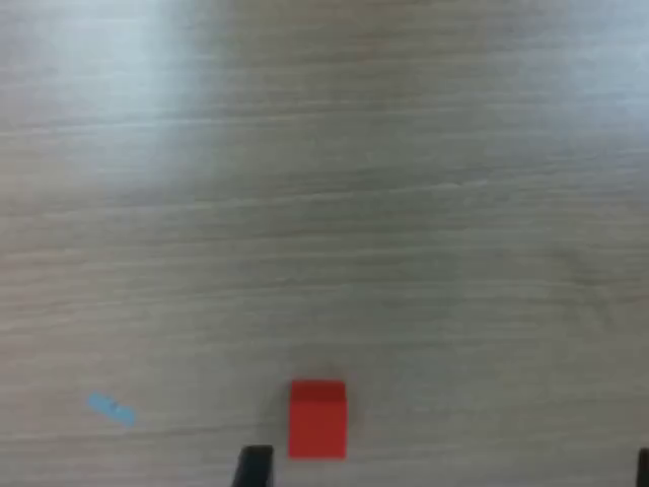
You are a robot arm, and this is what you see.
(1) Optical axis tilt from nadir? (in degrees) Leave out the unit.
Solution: 8
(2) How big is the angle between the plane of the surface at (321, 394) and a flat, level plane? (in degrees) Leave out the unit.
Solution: 90
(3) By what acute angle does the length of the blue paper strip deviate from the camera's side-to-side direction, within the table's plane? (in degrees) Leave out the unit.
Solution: 32
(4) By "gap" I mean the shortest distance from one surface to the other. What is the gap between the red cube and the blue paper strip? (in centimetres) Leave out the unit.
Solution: 7.4
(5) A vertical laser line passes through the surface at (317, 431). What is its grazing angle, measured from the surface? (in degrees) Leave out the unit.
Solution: 87
